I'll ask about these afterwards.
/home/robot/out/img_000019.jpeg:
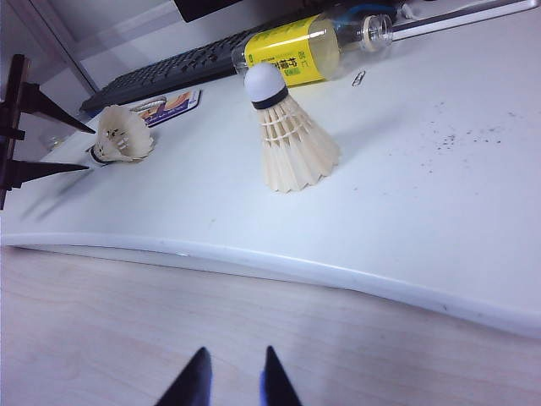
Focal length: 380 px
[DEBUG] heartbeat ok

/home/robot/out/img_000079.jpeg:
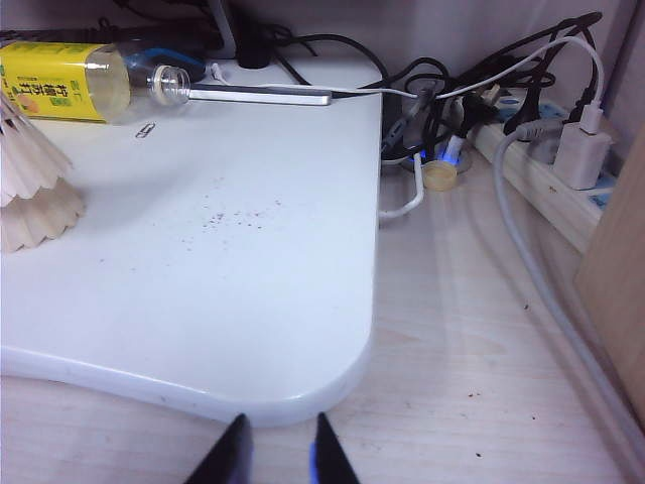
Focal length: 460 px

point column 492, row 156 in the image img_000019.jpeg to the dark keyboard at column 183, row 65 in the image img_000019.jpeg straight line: 52.4 cm
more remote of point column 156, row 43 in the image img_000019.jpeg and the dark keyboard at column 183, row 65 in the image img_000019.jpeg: Point column 156, row 43 in the image img_000019.jpeg
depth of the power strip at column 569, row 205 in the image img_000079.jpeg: 34.7 cm
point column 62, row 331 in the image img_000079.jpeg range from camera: 21.4 cm
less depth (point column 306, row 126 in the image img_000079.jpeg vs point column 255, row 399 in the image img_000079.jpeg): Point column 255, row 399 in the image img_000079.jpeg
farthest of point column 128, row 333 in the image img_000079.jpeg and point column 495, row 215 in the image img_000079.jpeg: Point column 495, row 215 in the image img_000079.jpeg
